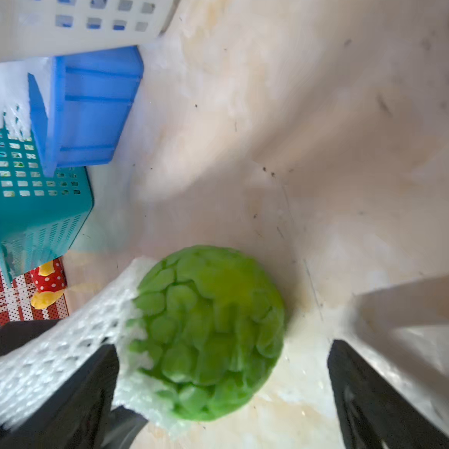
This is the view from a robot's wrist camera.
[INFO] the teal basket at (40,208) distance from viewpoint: 29.2 cm
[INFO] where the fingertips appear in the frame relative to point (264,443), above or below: above
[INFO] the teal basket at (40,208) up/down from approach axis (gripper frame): 3.6 cm down
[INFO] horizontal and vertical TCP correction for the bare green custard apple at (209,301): 0.4 cm left; 1.4 cm up
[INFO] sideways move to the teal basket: 20.4 cm left
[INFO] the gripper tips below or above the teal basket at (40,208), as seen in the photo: below
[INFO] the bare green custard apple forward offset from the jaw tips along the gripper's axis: 1.4 cm
